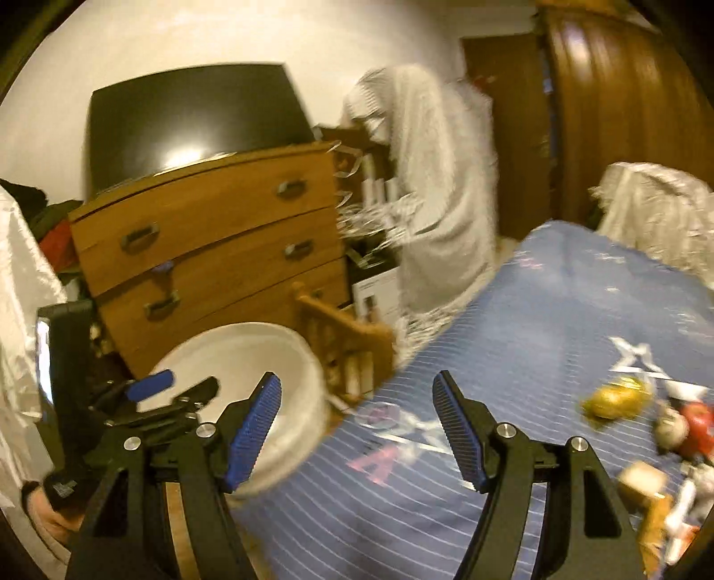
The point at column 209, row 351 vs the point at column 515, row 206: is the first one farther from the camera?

No

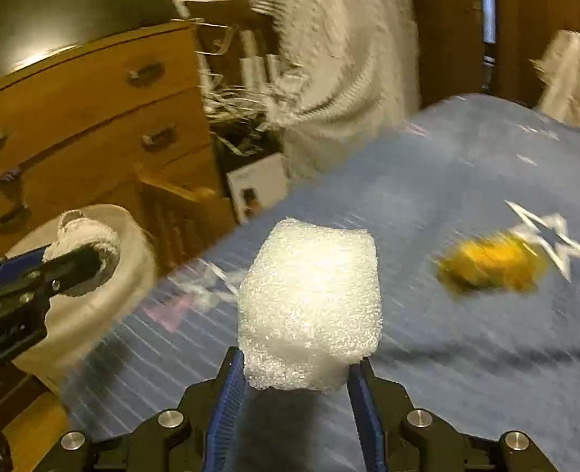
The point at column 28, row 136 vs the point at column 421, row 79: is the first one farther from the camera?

No

